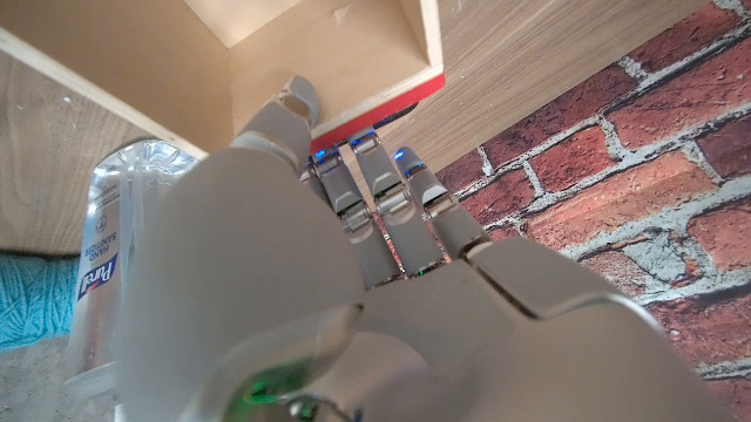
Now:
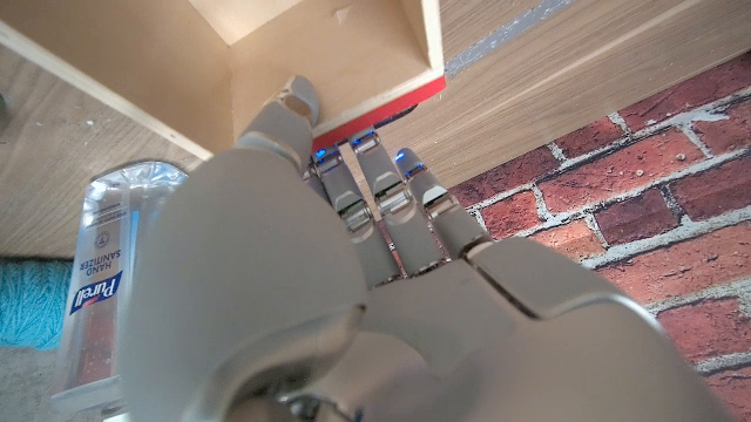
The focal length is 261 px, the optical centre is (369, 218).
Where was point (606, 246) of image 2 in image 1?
[718, 182]
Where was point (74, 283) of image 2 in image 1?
[81, 269]
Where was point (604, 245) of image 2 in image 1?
[716, 180]
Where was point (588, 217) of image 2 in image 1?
[687, 146]
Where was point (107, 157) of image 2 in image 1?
[101, 140]
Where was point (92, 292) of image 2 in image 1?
[93, 277]
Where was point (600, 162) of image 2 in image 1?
[703, 67]
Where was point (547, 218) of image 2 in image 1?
[623, 157]
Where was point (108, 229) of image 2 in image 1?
[106, 212]
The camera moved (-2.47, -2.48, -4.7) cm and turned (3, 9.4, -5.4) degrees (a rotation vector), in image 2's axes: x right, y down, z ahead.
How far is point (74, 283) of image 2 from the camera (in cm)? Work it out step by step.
Match in image 1: (81, 269)
Lens distortion: small
Corrected for the turn = (81, 269) rotated by (-3, -9.4, 5.4) degrees = (-46, 261)
Parallax in x = -46 - 74 = -120 px
Pixels from centre = -46 - 369 = -415 px
Depth = (focal length * move right - pixels from centre * move ahead) / parallax = (261 * (-2.47) - (-415) * (-4.7)) / (-120) = (-644.67 - 1950.5) / (-120) = -2595.17 / (-120) = 21.6 cm
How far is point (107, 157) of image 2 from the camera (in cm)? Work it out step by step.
Match in image 1: (101, 140)
Lens distortion: small
Corrected for the turn = (101, 140) rotated by (-3, -9.4, 5.4) degrees = (12, 108)
Parallax in x = 12 - 107 = -95 px
Pixels from centre = 12 - 369 = -357 px
Depth = (focal length * move right - pixels from centre * move ahead) / parallax = (261 * (-2.47) - (-357) * (-4.7)) / (-95) = (-644.67 - 1677.9) / (-95) = -2322.57 / (-95) = 24.4 cm
